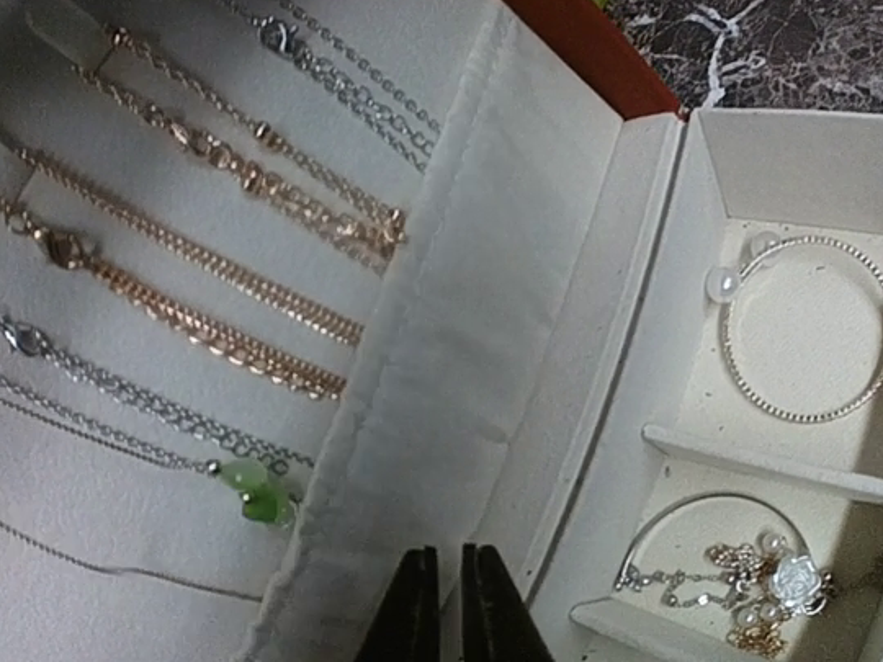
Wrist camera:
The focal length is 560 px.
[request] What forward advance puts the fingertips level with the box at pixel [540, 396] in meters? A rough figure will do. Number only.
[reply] 0.05
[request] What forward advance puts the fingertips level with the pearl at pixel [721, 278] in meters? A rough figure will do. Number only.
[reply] 0.09
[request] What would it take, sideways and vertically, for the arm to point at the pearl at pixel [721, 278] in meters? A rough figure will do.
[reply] right: 0.09, up: 0.02
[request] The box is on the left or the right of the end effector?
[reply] right
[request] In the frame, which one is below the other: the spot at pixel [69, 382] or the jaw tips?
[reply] the jaw tips
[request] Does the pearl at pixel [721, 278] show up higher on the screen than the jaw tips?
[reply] yes
